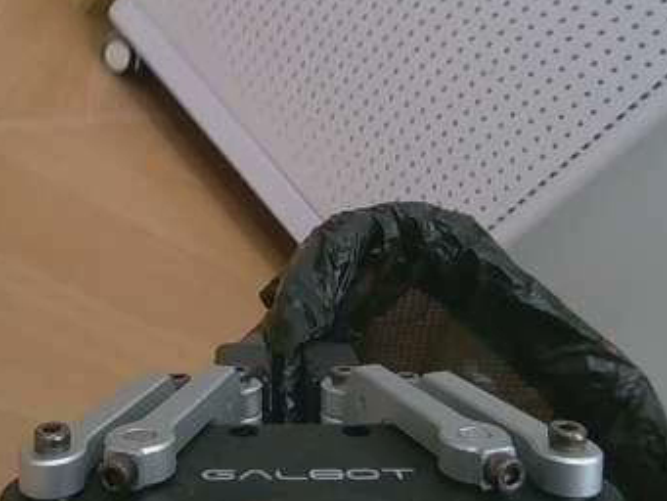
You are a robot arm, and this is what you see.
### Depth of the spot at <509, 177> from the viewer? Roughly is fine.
approx. 81 cm

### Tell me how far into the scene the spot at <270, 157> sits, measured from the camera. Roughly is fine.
approx. 91 cm

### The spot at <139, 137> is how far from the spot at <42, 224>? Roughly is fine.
approx. 26 cm

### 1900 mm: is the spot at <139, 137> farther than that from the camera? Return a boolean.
false

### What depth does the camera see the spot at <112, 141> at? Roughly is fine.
approx. 89 cm

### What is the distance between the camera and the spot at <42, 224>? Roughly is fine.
approx. 71 cm

